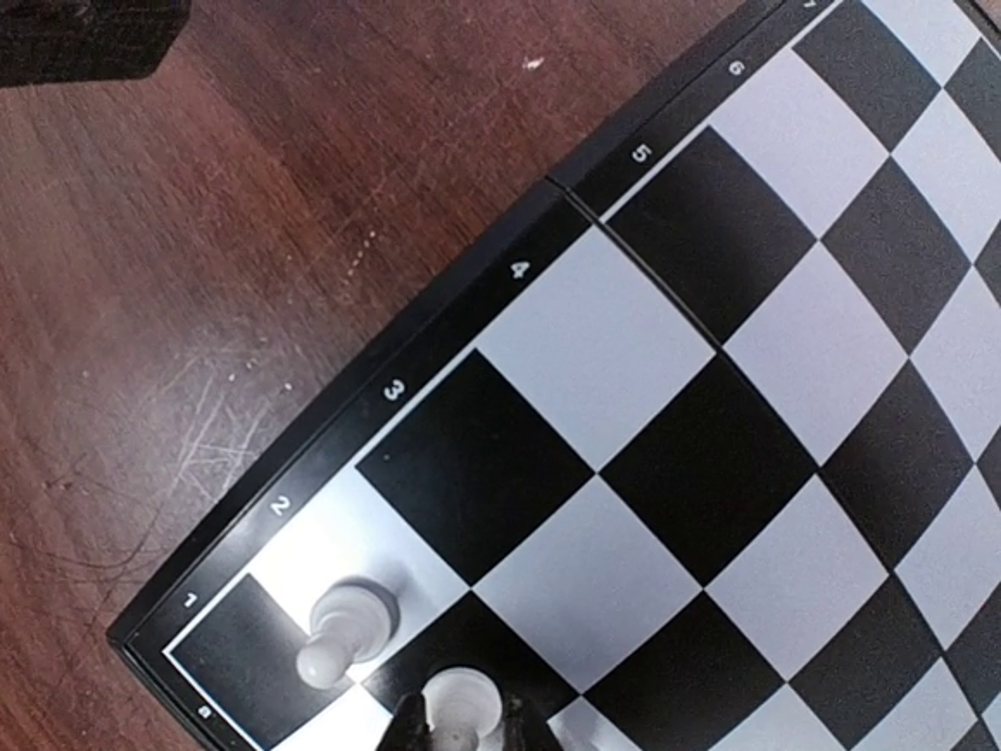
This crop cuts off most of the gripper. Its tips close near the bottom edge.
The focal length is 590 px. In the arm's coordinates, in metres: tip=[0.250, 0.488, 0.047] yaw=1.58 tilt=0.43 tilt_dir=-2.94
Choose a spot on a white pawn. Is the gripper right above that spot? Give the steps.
White pawn: at (354, 620)
Spot straight below the gripper: (466, 723)
Gap right in the image ≈ -0.021 m
Gap up in the image ≈ 0.017 m
Image right, in the arm's axes = (cos(yaw), sin(yaw)) = (cos(1.58), sin(1.58)) = (-0.009, 1.000)
Image up, in the arm's axes = (-sin(yaw), cos(yaw)) = (-1.000, -0.009)
Move = gap right × image right + gap up × image up = -0.021 × (-0.009, 1.000) + 0.017 × (-1.000, -0.009) = (-0.017, -0.021) m
New position = tip + move = (0.250, 0.488) + (-0.017, -0.021) = (0.233, 0.467) m
Distance to move = √((-0.017)² + (-0.021)²) = 0.027 m
Lined up (within 0.02 m)? 0.027 ≥ 0.02, so no
